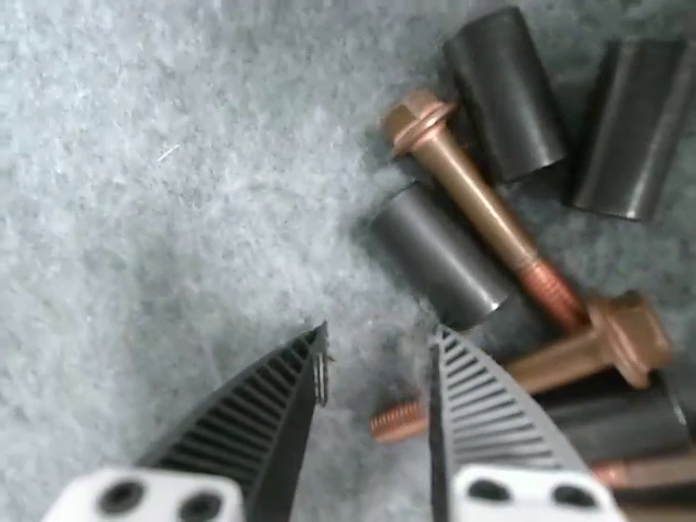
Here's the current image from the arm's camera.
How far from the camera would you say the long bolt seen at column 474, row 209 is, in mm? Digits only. 112
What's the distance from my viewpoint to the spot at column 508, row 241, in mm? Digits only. 111
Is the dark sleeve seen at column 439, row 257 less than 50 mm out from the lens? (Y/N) N.
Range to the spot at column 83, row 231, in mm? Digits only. 143
